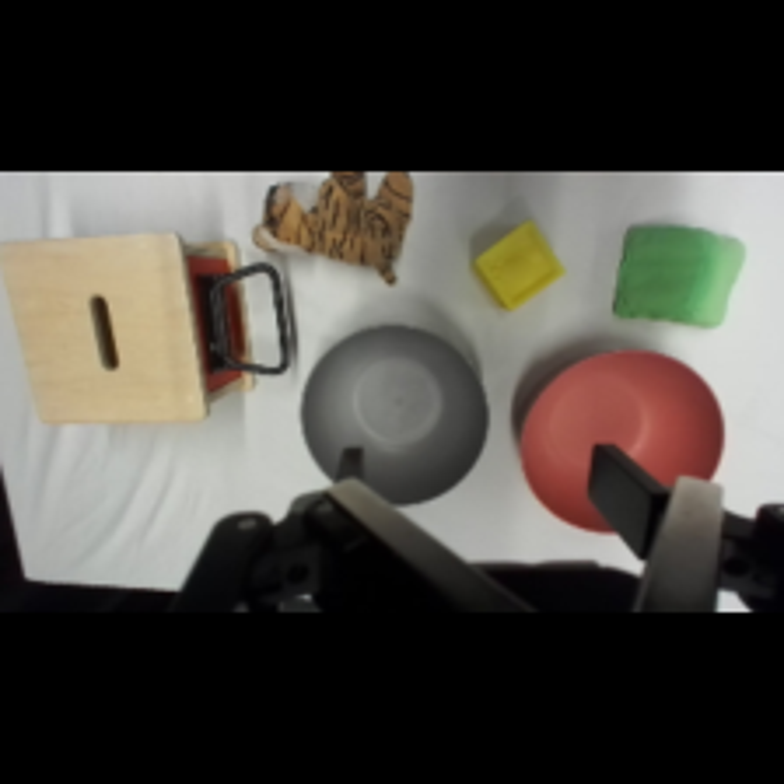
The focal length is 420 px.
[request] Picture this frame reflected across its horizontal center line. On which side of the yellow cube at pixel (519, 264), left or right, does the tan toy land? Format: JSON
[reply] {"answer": "left"}
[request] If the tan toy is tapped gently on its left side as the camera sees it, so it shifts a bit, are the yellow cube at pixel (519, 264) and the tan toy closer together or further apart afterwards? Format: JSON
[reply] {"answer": "closer together"}
